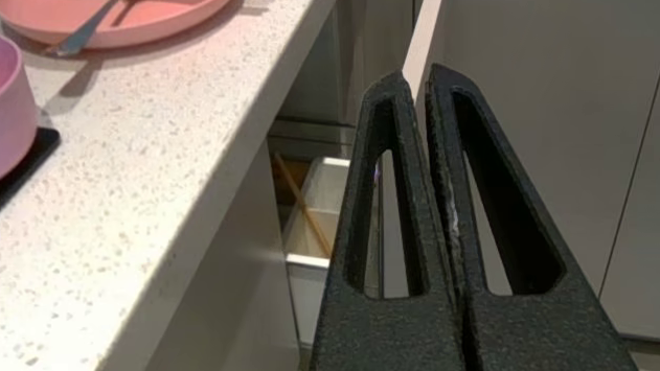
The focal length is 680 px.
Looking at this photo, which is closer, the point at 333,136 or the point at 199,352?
the point at 199,352

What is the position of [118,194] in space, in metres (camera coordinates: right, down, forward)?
(-0.119, 0.005, 0.387)

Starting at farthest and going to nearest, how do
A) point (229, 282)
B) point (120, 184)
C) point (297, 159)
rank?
1. point (297, 159)
2. point (229, 282)
3. point (120, 184)

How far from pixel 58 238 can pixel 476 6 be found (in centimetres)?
63.5

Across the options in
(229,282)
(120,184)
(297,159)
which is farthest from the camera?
(297,159)

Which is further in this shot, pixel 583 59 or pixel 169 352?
pixel 583 59

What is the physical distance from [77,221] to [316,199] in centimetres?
44.3

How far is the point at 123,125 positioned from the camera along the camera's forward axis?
1.423 ft

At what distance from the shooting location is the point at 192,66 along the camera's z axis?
1.592ft

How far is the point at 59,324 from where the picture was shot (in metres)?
0.320

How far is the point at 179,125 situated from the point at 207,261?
0.342ft

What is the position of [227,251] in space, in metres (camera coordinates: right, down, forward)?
(-0.077, 0.049, 0.517)

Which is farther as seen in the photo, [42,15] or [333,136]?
[333,136]

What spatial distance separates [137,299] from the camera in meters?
0.330

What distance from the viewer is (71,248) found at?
1.174ft

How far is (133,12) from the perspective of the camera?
544mm

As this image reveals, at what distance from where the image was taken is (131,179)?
0.395 m

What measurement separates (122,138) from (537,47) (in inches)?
23.97

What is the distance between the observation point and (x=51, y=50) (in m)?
0.503

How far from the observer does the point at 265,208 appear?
1.973ft

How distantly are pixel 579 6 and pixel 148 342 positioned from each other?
2.236 feet

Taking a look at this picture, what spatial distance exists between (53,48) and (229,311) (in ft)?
0.775

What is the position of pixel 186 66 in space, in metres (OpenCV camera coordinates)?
(-0.104, -0.085, 0.486)
